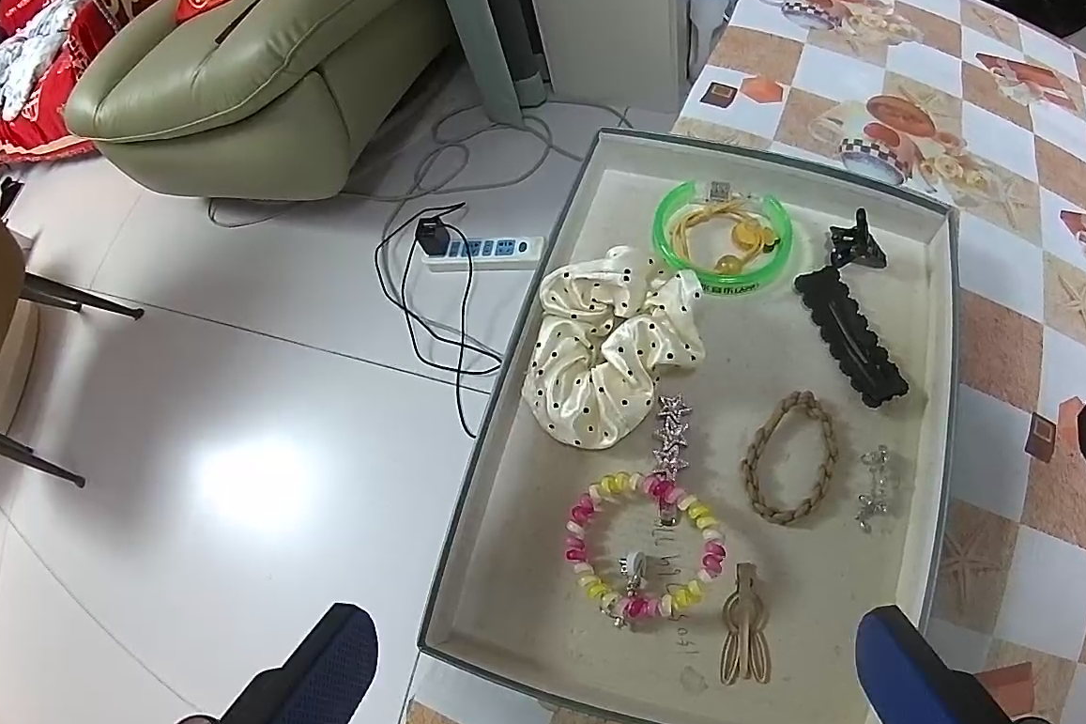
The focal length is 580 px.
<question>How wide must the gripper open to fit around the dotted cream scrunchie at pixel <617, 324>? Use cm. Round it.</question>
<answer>About 8cm.</answer>
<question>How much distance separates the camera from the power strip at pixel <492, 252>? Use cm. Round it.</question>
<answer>Depth: 98cm.</answer>
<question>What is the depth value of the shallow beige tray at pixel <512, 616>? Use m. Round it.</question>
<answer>I'd estimate 0.27m.</answer>
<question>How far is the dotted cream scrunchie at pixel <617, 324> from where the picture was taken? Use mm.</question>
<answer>283mm.</answer>
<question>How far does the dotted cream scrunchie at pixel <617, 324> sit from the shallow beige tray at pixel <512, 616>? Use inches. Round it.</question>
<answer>approx 6in</answer>
